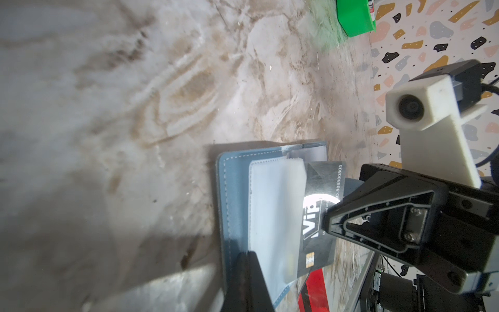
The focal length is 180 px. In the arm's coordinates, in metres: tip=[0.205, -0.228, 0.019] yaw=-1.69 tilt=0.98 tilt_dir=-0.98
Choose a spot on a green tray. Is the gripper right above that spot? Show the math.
Green tray: pixel (354, 15)
Going straight down, the gripper lands at: (236, 257)
Offset right in the picture ≈ 0.223 m
Offset up in the picture ≈ 0.280 m
Picture right, in the arm's axes = (cos(yaw), sin(yaw)) = (cos(-1.69), sin(-1.69)) = (-0.119, -0.993)
Picture up, in the arm's axes = (-sin(yaw), cos(yaw)) = (0.993, -0.119)
Move = offset right × picture right + offset up × picture up = 0.223 × (-0.119, -0.993) + 0.280 × (0.993, -0.119) = (0.252, -0.255) m
New position = tip + move = (0.205, -0.228) + (0.252, -0.255) = (0.457, -0.483) m
Length of the move = √(0.252² + (-0.255)²) = 0.359 m
Lined up (within 0.02 m)? 0.359 ≥ 0.02, so no
